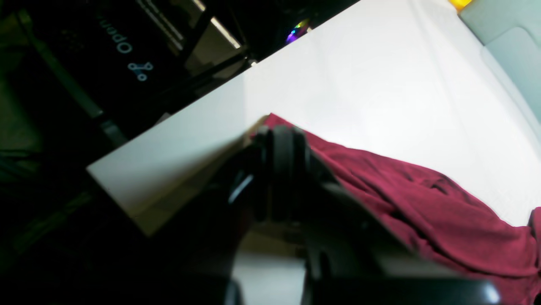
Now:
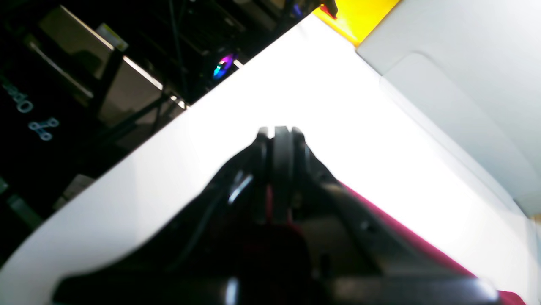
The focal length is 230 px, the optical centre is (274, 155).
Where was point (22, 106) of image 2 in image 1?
[121, 46]
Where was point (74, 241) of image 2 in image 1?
[196, 135]
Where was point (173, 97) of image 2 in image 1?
[246, 56]
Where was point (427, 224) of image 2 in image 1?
[519, 208]
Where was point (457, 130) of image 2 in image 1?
out of view
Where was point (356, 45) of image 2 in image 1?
[459, 8]
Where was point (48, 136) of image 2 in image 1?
[143, 77]
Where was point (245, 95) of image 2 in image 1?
[342, 40]
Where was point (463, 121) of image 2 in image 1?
out of view
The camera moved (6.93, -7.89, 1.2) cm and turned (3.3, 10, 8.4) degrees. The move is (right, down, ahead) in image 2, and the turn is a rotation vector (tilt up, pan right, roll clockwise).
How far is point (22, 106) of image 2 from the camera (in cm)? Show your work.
In image 1: (121, 46)
Lens distortion: too large to triangulate
Estimated depth ≈ 61.0 cm
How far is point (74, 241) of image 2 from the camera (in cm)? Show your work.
In image 1: (196, 135)
Lens distortion: small
Without the rotation = (196, 135) rotated by (-3.3, -10, -8.4) degrees = (147, 163)
Shift in y = 163 − 241 = -78 px
Pixels from centre = 163 − 155 = 8 px
Depth = (focal length × move down − pixels from centre × move ahead) / shift = (230 × (-7.89) − 8 × 1.2) / (-78) = (-1814.7 − 9.6) / (-78) = -1824.3 / (-78) = 23.4 cm
